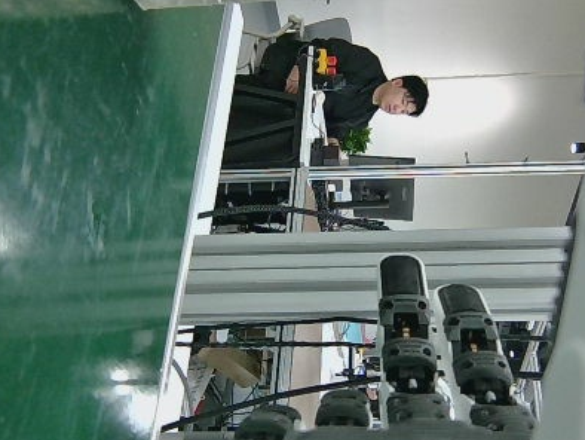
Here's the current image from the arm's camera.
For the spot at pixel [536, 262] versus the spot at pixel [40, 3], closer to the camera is the spot at pixel [40, 3].
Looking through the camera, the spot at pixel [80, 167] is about 24 cm away.
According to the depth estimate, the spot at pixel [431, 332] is 22 cm from the camera.
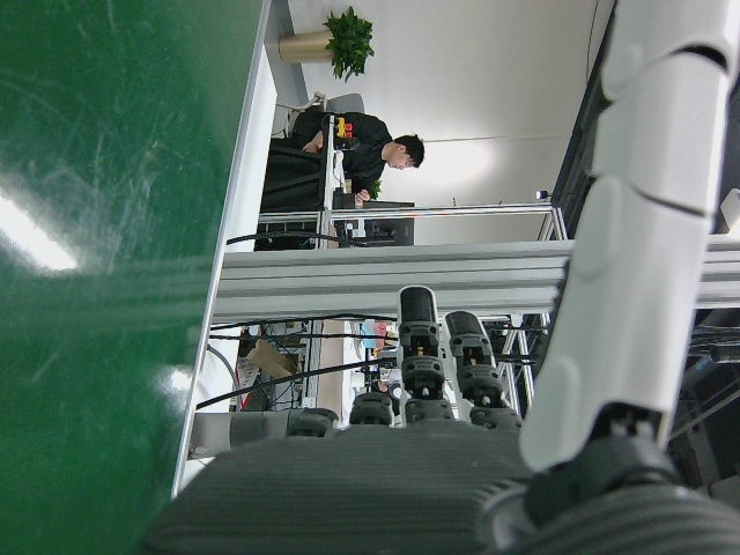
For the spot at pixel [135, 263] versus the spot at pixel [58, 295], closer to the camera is the spot at pixel [58, 295].
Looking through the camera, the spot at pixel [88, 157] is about 20 cm away.
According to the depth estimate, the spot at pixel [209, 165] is 33 cm from the camera.
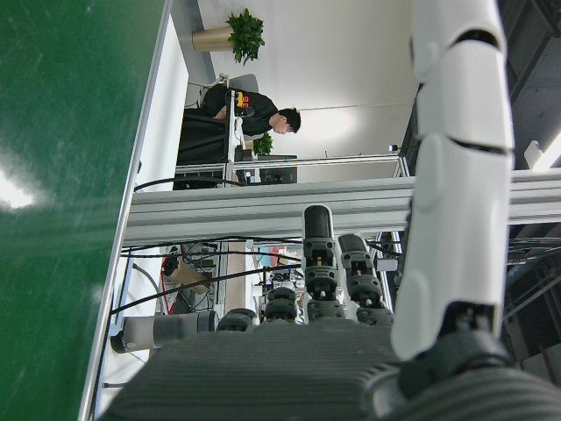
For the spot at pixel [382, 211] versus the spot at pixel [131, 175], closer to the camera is the spot at pixel [131, 175].
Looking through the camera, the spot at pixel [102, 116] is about 31 cm away.
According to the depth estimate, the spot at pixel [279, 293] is 20 cm from the camera.
